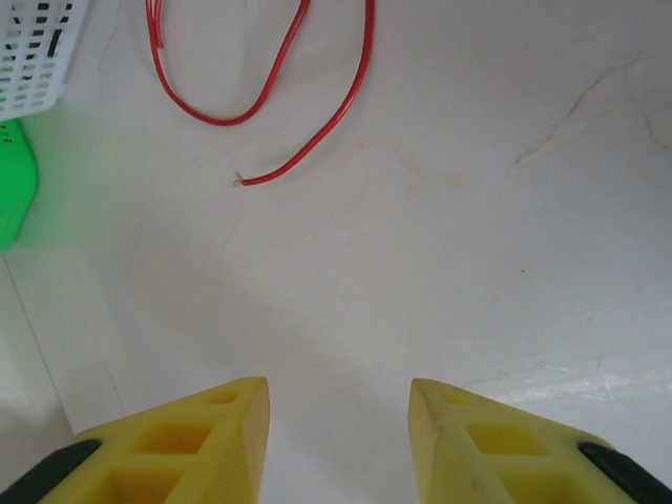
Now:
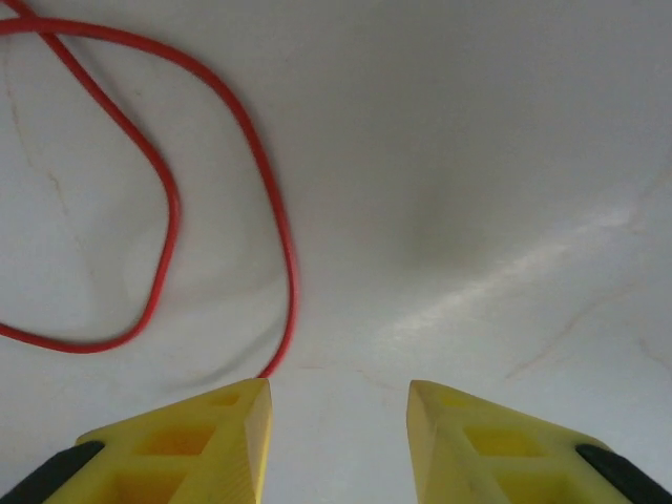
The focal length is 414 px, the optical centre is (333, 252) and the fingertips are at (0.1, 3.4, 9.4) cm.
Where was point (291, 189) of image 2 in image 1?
out of view
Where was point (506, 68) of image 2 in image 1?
out of view
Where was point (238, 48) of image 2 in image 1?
out of view
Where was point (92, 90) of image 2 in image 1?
out of view
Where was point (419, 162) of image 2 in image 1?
out of view
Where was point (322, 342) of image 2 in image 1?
[375, 119]
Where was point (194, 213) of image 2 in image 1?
out of view
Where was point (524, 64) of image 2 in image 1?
out of view
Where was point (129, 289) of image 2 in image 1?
[264, 69]
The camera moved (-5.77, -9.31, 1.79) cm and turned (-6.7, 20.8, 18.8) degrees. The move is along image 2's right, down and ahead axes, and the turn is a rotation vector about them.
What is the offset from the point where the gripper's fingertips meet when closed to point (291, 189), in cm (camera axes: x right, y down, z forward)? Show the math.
In image 1: out of view, so can't triangulate
Depth by eye ≈ 10.9 cm
Right of the camera = (x - centre x) · depth / focal length = (291 - 333) · 10.9 / 414 = -1.1 cm
Down from the camera = (y - centre y) · depth / focal length = (189 - 252) · 10.9 / 414 = -1.7 cm
From the fingertips = (right, down, depth) - fingertips = (-1.1, -1.7, 10.9) - (0.1, 3.4, 9.4) = (-1.2, -5.1, 1.5) cm
Would closing now pinch that exact spot? no
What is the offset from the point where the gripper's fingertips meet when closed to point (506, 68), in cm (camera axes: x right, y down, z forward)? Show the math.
In image 1: out of view, so can't triangulate
Depth by eye ≈ 8.7 cm
Right of the camera = (x - centre x) · depth / focal length = (506 - 333) · 8.7 / 414 = 3.6 cm
Down from the camera = (y - centre y) · depth / focal length = (68 - 252) · 8.7 / 414 = -3.9 cm
From the fingertips = (right, down, depth) - fingertips = (3.6, -3.9, 8.7) - (0.1, 3.4, 9.4) = (3.5, -7.3, -0.7) cm
Would closing now pinch that exact spot? no
